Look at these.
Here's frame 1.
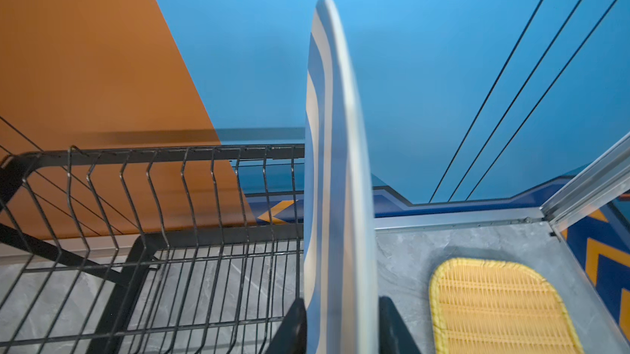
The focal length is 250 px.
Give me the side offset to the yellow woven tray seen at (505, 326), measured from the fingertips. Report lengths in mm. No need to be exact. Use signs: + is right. 237
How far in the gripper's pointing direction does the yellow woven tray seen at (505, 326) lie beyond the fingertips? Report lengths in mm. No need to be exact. 175
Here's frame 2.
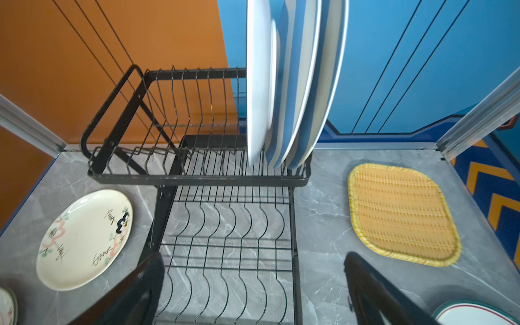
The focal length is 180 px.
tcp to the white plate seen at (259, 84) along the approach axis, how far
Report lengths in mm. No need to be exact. 92
